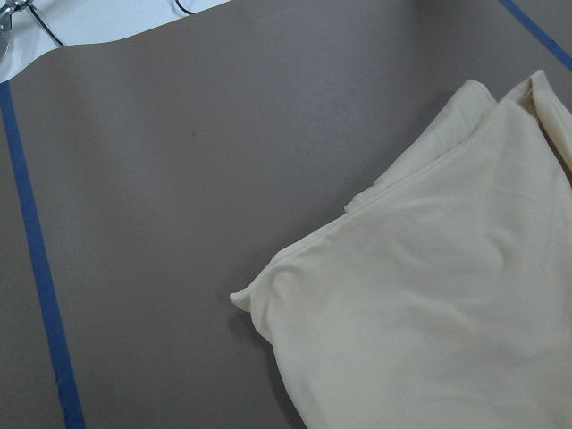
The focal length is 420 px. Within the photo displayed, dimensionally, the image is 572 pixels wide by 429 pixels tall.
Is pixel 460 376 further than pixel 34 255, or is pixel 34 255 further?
pixel 34 255

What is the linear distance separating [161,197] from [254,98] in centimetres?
10.2

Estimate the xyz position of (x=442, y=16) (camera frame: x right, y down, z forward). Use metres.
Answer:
(0.128, -0.164, 0.338)

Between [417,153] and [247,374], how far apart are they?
0.174 meters

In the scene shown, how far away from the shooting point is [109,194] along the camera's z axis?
280 millimetres

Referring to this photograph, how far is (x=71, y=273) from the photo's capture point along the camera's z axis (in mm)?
257

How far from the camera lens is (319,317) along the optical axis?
239 millimetres

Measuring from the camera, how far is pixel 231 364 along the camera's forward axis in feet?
0.758

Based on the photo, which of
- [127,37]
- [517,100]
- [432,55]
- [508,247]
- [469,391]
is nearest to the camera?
[469,391]

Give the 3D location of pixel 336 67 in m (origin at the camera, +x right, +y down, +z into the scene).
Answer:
(0.038, -0.115, 0.320)

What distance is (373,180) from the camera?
0.277 metres

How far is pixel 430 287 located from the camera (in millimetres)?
244

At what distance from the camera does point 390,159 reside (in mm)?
284

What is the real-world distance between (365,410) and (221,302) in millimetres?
99

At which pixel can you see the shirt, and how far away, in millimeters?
[448, 313], 237 millimeters

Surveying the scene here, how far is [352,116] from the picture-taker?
0.982ft

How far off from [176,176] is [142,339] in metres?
0.108
